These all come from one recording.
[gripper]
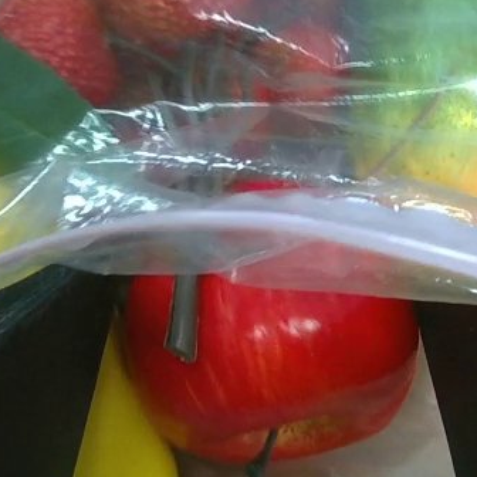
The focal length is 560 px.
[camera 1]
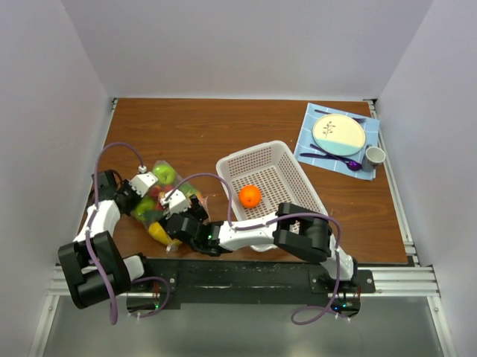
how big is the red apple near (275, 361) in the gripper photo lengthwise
6.9 cm
